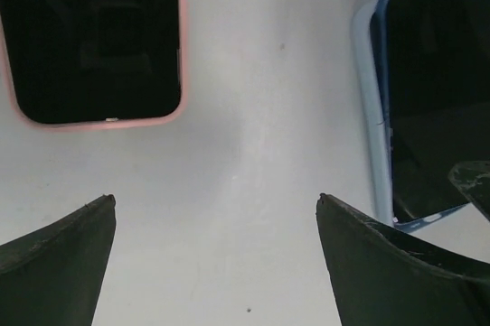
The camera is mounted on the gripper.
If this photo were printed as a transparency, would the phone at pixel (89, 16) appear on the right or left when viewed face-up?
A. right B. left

B

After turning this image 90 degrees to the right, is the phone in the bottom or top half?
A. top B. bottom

A

